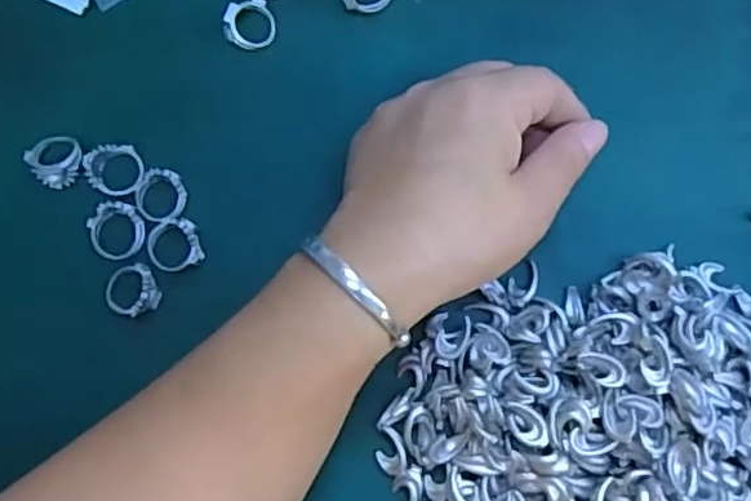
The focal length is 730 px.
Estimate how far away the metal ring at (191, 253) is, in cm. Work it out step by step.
Edges: (147, 253), (205, 253)
True size: about 2.4 cm
Apparent size = 205 - 147 = 58 px
Distance = focal length * true size / apparent size = 730 * 2.4 / 58 = 30.2 cm
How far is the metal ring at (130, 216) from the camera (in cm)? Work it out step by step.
Edges: (115, 201), (115, 261)
True size: about 2.5 cm
Apparent size = 261 - 201 = 60 px
Distance = focal length * true size / apparent size = 730 * 2.5 / 60 = 30.4 cm
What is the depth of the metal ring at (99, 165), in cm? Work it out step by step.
Edges: (84, 170), (144, 170)
True size: about 2.5 cm
Apparent size = 144 - 84 = 60 px
Distance = focal length * true size / apparent size = 730 * 2.5 / 60 = 30.4 cm
